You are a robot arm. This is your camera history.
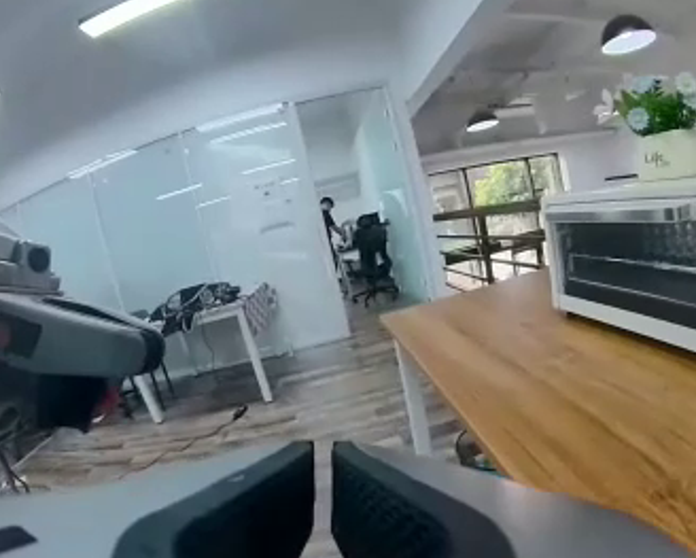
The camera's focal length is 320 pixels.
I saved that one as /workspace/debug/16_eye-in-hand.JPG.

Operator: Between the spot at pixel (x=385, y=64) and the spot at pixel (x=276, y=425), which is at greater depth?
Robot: The spot at pixel (x=385, y=64) is further away.
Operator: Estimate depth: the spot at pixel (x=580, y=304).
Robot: 0.60 meters, roughly.
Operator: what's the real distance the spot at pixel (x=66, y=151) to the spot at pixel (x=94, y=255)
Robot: Looks like 1.24 meters.
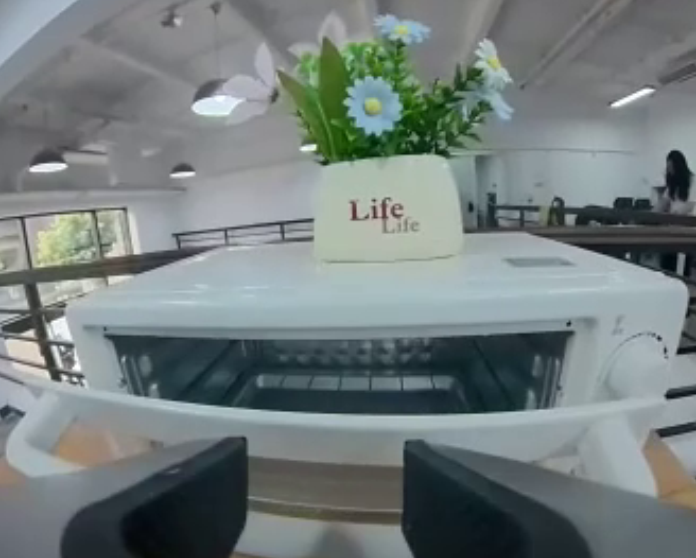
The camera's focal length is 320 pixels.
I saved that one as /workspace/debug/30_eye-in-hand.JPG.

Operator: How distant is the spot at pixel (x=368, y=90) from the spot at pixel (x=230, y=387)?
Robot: Approximately 0.37 meters.
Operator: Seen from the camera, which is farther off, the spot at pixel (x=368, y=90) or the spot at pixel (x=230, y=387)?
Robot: Probably the spot at pixel (x=230, y=387).
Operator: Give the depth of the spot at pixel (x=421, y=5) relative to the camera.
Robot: Approximately 2.98 meters.
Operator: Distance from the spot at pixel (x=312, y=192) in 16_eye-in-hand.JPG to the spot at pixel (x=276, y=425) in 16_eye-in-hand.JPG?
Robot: ~2.17 meters
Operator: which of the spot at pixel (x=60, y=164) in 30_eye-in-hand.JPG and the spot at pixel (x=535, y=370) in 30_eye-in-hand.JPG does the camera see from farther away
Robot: The spot at pixel (x=60, y=164) in 30_eye-in-hand.JPG is more distant.
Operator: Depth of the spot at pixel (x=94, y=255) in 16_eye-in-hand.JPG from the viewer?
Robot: Maybe 2.91 meters.
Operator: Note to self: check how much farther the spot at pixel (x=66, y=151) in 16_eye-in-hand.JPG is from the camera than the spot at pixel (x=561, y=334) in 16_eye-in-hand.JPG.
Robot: By about 2.06 meters.
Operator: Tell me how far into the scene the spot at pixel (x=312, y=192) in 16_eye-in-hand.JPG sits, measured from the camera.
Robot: 3.12 meters.
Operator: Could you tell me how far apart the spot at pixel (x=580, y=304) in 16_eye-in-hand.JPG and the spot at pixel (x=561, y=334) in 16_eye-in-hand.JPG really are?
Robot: Approximately 0.08 meters.
